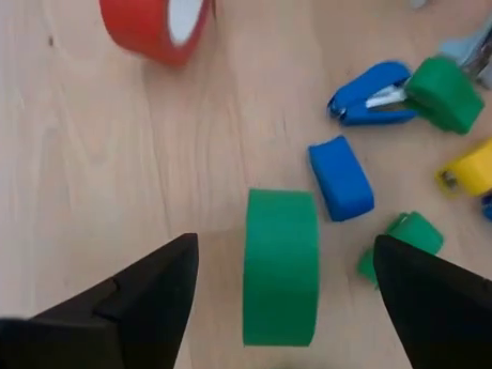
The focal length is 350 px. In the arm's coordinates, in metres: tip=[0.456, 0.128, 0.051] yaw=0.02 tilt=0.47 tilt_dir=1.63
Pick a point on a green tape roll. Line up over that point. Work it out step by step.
Green tape roll: at (280, 280)
Where the gripper would land: (290, 250)
Offset right in the image ≈ -0.003 m
Offset up in the image ≈ -0.009 m
Image right, in the arm's axes = (cos(yaw), sin(yaw)) = (cos(0.02), sin(0.02)) = (1.000, 0.020)
Image up, in the arm's axes = (-sin(yaw), cos(yaw)) = (-0.020, 1.000)
Move = offset right × image right + offset up × image up = -0.003 × (1.000, 0.020) + (-0.009) × (-0.020, 1.000) = (-0.003, -0.009) m
New position = tip + move = (0.456, 0.128) + (-0.003, -0.009) = (0.453, 0.119) m
Length of the move = √((-0.003)² + (-0.009)²) = 0.009 m
Lined up to begin with (within 0.02 m)? 0.009 < 0.02, so yes
